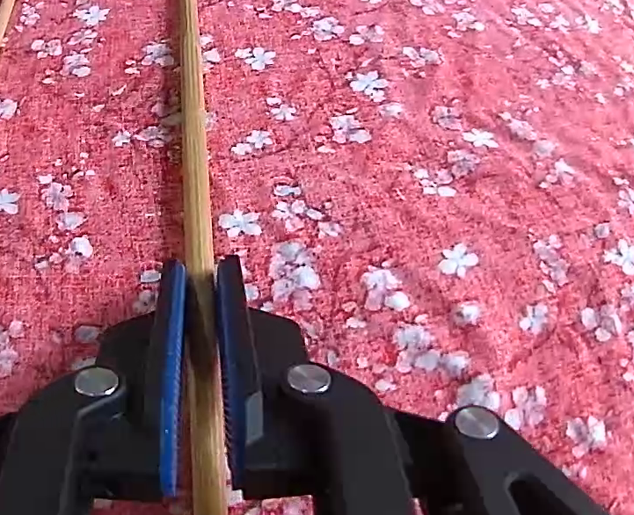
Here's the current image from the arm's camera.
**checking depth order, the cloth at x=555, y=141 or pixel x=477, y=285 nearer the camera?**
pixel x=477, y=285

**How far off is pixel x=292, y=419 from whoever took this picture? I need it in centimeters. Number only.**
7.9

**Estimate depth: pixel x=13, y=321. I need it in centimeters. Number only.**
12.4

